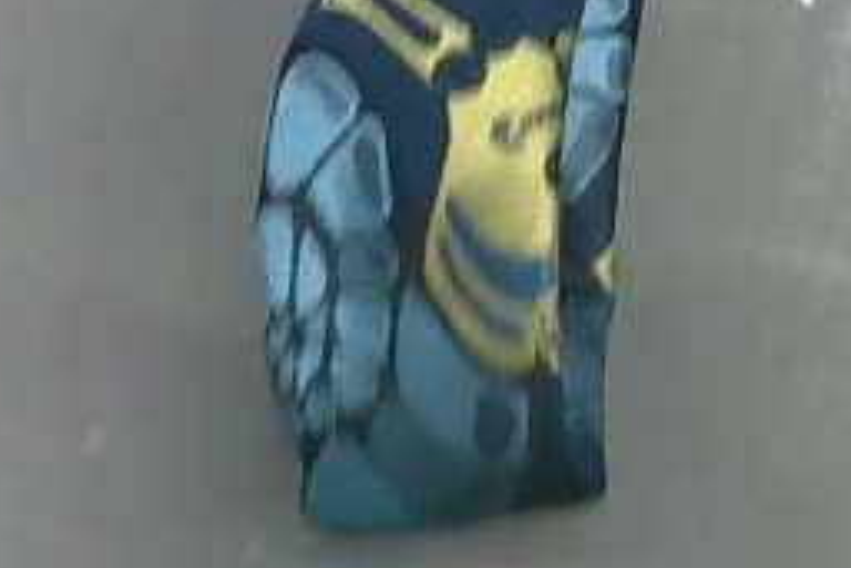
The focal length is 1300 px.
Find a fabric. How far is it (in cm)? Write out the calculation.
Position in the image: (457, 71)
Opposite edges: (285, 75), (623, 109)
Apparent size = sqrt((623 - 285)**2 + (109 - 75)**2) = 340 px
Physical size ~ 3.7 cm
Distance from the camera = focal length * physical size / apparent size = 1300 * 3.7 / 340 = 14.1 cm
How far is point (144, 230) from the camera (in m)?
0.18
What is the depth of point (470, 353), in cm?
13.6
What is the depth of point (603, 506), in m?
0.18
